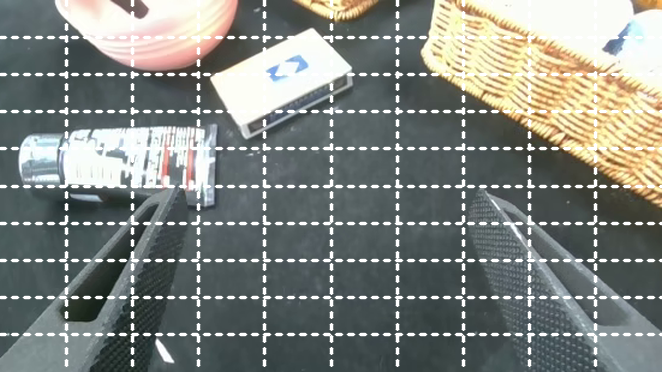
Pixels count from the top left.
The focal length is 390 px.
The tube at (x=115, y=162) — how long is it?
I'd guess 13.2 cm.
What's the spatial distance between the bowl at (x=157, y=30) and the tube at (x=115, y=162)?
Around 10.0 cm, point to point.
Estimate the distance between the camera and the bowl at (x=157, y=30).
The bowl at (x=157, y=30) sits about 27.7 cm away.
